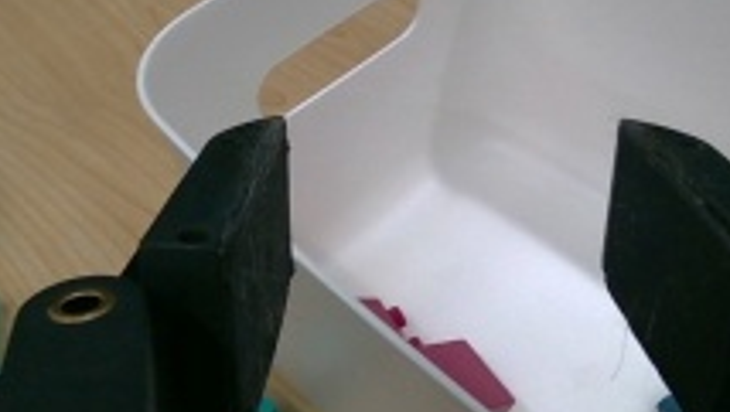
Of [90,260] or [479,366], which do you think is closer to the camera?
[479,366]

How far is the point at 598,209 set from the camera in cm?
33.6

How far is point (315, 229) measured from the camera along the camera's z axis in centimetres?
32.3

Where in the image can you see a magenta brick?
(458, 369)

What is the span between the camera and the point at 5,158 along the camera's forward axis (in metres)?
0.41

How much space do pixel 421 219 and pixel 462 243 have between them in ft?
0.08

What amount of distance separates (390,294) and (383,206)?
0.144 ft

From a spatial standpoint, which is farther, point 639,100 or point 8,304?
point 8,304

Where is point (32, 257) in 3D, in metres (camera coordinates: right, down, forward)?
(-0.159, 0.024, 0.363)

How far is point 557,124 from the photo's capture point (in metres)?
0.34

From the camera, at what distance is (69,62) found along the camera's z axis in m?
0.46

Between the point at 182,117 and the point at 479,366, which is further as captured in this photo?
the point at 479,366

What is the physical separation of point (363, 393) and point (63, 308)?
14.2 cm

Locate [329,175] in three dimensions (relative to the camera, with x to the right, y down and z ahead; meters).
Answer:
(-0.015, -0.013, 0.312)

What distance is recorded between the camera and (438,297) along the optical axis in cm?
32.1

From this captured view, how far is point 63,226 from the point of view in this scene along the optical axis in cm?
37.3

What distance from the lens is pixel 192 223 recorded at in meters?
0.08

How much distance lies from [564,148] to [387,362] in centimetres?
21.2
